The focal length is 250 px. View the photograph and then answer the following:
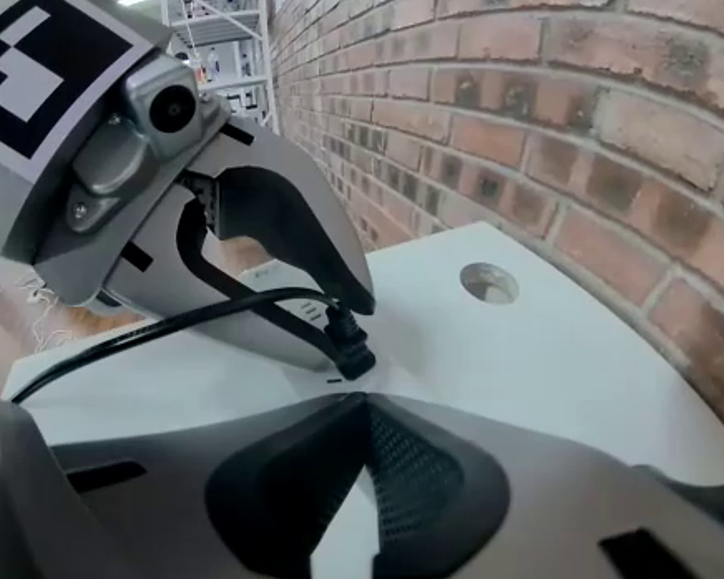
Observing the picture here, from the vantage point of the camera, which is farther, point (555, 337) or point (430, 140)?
point (430, 140)

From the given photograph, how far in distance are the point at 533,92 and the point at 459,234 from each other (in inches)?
7.01

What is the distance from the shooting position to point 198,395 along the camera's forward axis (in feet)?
0.486

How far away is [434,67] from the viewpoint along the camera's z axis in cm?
26.8

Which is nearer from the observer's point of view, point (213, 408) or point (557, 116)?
point (213, 408)

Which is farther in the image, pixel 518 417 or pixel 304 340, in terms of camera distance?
pixel 518 417

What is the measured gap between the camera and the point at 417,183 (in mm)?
405

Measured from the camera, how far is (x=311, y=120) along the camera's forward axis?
815 mm

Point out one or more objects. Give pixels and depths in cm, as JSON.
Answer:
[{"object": "plug", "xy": [351, 350], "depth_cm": 12.0}]

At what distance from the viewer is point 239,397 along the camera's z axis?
0.149 m

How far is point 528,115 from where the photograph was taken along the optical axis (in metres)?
0.193

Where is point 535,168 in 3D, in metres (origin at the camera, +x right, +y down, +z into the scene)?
(0.185, -0.126, 0.214)

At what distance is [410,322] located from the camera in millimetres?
191

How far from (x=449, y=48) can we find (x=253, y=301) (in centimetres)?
38.1

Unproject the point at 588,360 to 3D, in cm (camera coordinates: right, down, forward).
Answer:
(17.5, 6.0, 15.3)

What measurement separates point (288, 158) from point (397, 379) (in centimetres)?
12.3

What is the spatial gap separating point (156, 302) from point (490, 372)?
0.187m

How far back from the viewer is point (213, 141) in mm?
87
